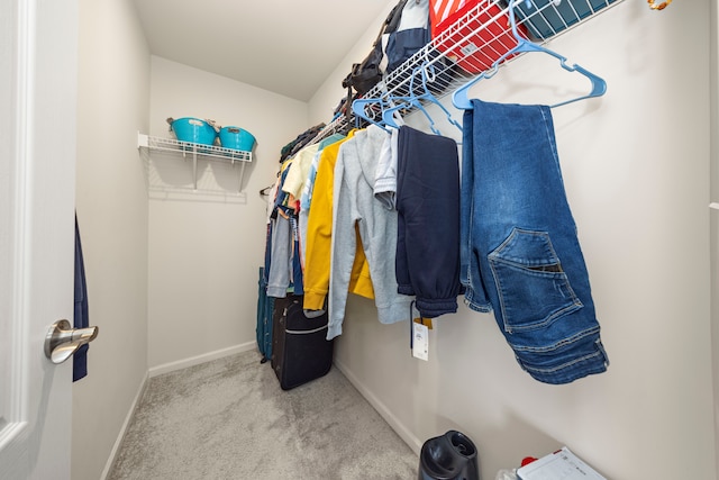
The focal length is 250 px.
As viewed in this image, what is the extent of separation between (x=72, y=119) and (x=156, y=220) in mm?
1777

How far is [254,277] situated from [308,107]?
184 cm

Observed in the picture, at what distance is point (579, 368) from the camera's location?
0.56 m

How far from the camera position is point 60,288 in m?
0.48

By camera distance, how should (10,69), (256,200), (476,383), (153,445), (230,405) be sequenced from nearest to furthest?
(10,69) < (476,383) < (153,445) < (230,405) < (256,200)

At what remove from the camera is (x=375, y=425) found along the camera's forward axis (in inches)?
58.7

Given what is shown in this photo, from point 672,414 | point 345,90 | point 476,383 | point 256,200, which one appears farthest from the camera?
point 256,200

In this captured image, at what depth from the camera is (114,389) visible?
1271 millimetres

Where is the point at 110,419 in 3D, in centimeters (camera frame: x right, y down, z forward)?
(-123, 89, 122)

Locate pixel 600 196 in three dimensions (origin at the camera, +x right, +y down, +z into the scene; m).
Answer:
(0.70, -0.13, 0.72)

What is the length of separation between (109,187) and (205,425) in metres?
1.42

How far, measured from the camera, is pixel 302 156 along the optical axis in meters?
1.36

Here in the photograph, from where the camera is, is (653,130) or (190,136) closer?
(653,130)

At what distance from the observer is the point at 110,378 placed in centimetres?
124

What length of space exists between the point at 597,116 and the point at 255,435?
6.77 ft

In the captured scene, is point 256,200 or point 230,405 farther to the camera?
point 256,200

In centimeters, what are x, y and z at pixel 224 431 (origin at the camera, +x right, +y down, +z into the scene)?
(-79, 111, 144)

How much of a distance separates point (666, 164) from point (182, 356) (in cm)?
293

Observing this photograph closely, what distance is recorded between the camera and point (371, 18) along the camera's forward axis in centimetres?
161

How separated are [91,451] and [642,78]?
2293 mm

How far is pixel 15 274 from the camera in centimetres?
37

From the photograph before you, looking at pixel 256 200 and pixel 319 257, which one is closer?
pixel 319 257

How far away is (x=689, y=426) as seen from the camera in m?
0.59
